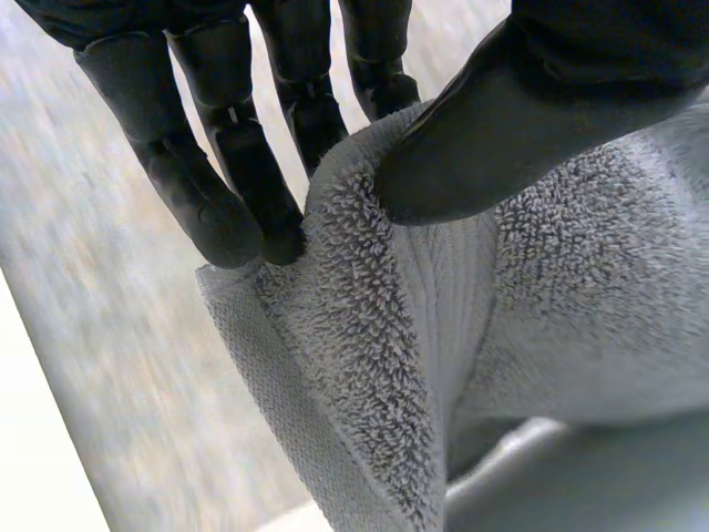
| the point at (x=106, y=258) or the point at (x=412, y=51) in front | the point at (x=106, y=258) |
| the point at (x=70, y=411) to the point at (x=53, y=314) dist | 4.5 inches |
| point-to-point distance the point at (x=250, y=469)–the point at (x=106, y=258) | 11.9 inches |
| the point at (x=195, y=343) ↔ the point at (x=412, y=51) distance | 18.8 inches |
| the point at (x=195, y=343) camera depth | 20.4 inches |
